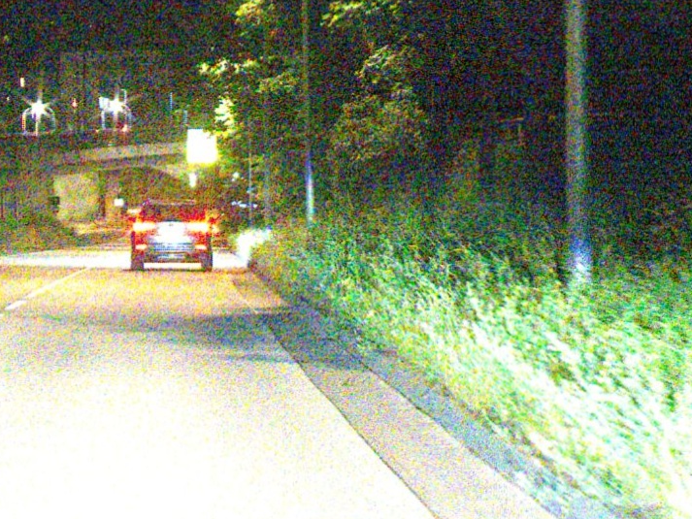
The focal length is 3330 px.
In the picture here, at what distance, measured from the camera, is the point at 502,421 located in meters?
19.5

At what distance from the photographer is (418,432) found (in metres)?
21.3

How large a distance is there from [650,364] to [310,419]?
6669 millimetres

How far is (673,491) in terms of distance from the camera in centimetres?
1374

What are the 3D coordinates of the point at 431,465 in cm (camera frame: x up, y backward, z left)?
(-115, -1878, -48)

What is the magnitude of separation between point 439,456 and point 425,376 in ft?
17.7

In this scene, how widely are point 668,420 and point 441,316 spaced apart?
12.8 m

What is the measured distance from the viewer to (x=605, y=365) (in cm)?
1703

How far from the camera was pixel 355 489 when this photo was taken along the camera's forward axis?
1719cm

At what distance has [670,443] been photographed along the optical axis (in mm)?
13864

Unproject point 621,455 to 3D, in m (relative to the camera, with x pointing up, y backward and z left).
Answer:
(-0.84, -14.56, -1.19)

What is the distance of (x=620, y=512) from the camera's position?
46.4 ft

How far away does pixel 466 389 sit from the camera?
22539mm

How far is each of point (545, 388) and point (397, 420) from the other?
391cm

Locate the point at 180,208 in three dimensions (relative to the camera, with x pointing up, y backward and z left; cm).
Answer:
(111, -7223, 360)

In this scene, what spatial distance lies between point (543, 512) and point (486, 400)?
5308 millimetres

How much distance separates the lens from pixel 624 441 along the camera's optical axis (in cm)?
1398
